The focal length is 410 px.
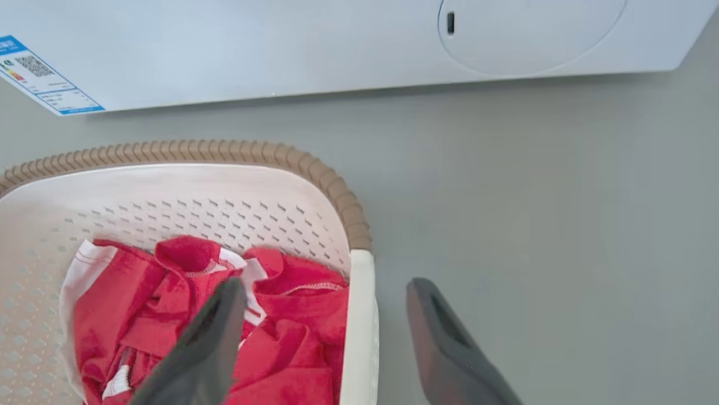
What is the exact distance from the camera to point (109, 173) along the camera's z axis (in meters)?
0.258

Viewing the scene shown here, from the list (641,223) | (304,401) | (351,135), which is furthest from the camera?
(351,135)

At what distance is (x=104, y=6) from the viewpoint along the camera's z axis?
32.1 cm

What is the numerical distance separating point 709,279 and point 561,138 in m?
0.140

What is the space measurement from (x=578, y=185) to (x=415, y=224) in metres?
0.123

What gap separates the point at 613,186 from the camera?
319 mm

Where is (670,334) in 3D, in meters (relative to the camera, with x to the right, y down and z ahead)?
(0.197, 0.084, 0.267)

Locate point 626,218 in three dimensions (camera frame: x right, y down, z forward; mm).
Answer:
(188, 12, 307)

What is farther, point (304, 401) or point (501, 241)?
point (501, 241)

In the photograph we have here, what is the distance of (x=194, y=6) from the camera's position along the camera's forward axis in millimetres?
320

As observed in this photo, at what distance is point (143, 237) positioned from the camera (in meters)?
0.320

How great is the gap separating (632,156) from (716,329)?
13.0cm

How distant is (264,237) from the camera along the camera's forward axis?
0.302 metres

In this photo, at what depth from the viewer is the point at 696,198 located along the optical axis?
0.297 meters

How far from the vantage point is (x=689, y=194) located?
0.984 ft

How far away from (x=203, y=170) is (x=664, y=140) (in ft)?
1.065

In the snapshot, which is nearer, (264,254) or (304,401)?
(304,401)
